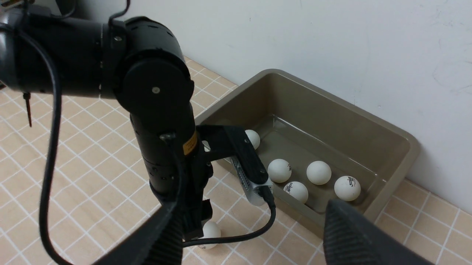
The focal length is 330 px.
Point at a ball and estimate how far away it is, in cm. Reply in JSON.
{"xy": [346, 185], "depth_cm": 52.2}
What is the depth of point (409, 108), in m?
0.50
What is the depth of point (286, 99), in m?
0.64
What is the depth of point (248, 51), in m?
0.67
